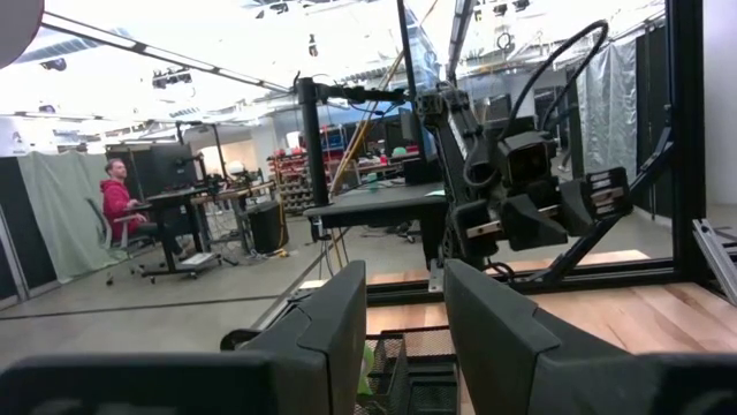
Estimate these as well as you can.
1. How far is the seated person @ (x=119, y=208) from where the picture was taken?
4.47 metres
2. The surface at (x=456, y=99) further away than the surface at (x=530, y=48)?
no
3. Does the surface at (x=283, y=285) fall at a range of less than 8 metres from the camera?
yes
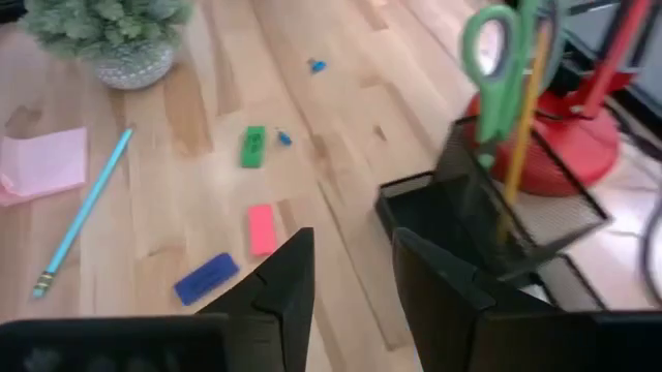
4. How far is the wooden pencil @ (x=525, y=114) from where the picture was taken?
0.23 metres
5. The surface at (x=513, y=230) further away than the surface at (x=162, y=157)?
no
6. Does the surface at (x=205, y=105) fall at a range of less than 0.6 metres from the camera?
yes
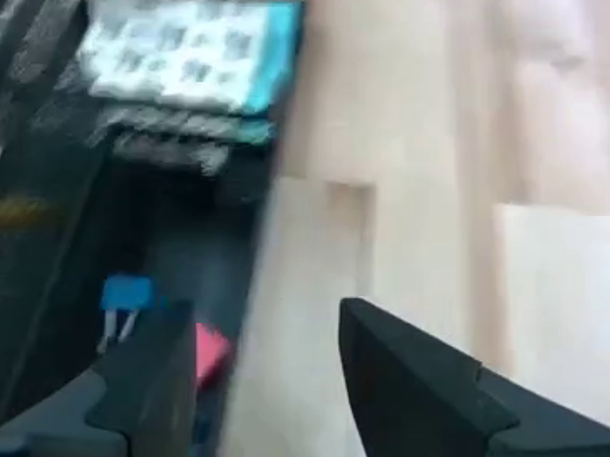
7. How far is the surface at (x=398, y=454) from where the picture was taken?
0.08 metres
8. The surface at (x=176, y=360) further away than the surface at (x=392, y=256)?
no
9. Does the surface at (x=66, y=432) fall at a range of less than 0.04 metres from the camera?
no
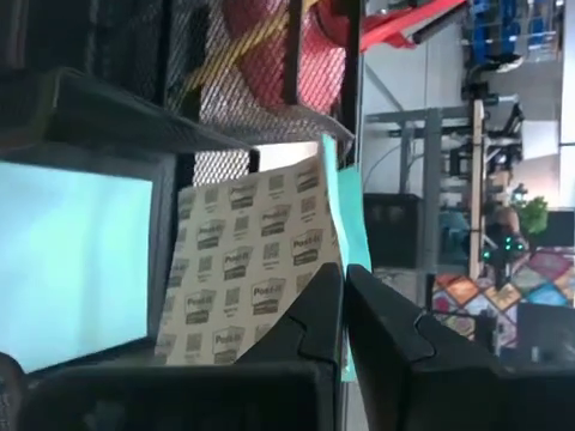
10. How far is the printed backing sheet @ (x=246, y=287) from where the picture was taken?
0.15 metres
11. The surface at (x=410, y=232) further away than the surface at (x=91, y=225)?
yes
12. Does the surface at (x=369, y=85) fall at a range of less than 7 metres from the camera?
yes
